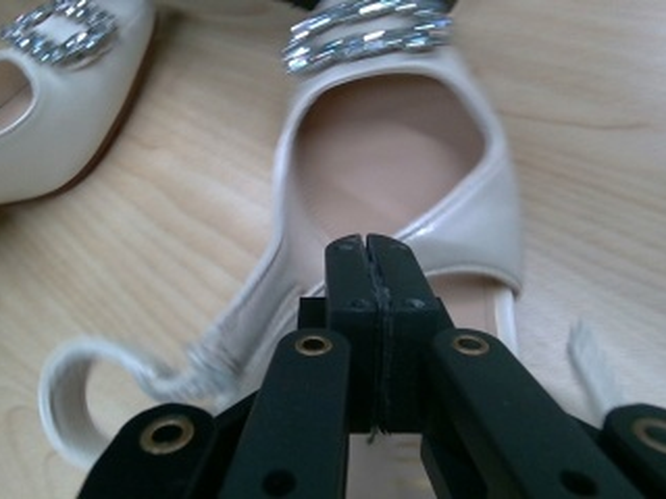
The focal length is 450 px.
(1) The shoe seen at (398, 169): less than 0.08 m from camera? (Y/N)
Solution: N
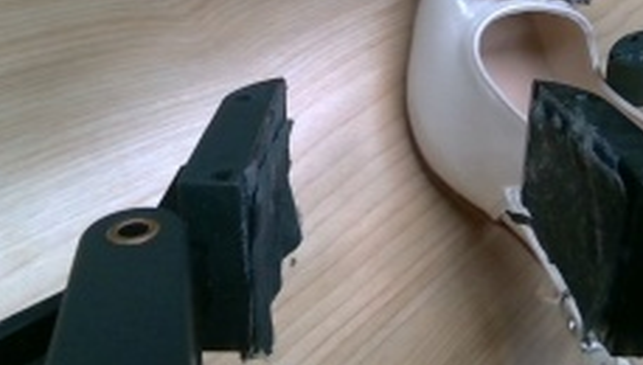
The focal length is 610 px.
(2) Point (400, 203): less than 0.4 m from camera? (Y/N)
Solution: Y
